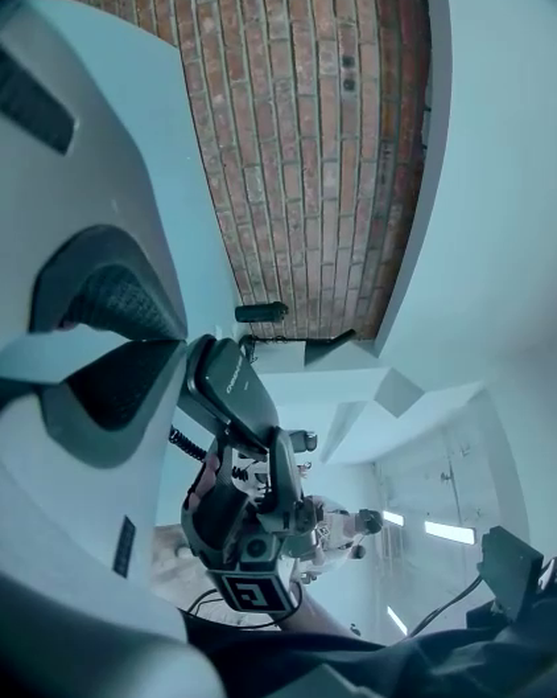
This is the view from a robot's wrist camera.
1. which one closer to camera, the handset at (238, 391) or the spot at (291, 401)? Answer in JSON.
{"estimate": "handset at (238, 391)"}
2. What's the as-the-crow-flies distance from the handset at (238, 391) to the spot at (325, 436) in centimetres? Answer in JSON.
{"estimate_cm": 300.7}
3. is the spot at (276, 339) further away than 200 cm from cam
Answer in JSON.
{"estimate": false}
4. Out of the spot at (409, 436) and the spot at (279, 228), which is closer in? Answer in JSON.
{"estimate": "spot at (279, 228)"}
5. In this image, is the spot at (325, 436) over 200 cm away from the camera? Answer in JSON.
{"estimate": true}
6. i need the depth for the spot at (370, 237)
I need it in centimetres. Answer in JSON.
{"estimate_cm": 59.4}
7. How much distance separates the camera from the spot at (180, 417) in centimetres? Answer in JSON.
{"estimate_cm": 40.1}
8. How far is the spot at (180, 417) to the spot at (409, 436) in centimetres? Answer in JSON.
{"estimate_cm": 329.8}
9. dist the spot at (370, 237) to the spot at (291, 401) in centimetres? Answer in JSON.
{"estimate_cm": 97.9}
